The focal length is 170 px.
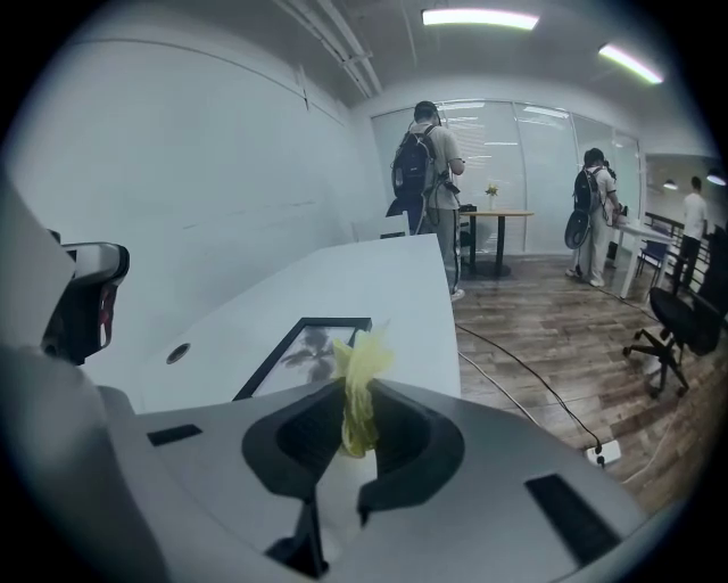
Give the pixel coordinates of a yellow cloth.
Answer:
(361, 388)

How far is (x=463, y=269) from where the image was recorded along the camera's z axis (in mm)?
2012

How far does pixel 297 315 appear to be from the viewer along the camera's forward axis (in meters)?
0.295

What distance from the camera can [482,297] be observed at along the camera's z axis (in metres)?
1.406

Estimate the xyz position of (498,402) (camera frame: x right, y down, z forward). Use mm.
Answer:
(669, 537, 623)

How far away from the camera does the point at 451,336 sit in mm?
181

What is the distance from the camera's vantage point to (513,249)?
2.057m

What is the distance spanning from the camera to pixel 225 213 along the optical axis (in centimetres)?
62.7

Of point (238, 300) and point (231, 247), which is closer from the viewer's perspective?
point (238, 300)

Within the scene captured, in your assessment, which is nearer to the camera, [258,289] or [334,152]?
[258,289]

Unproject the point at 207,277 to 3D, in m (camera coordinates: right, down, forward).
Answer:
(-0.644, -0.066, 0.571)

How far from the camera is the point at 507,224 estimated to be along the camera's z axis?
194.2cm

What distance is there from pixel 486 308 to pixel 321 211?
1.597 metres

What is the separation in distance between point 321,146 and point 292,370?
1.806m

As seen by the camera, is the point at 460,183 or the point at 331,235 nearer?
the point at 331,235

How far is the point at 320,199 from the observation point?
1.283 metres

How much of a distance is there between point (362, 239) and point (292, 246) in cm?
44.4

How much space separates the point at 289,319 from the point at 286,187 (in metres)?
1.046
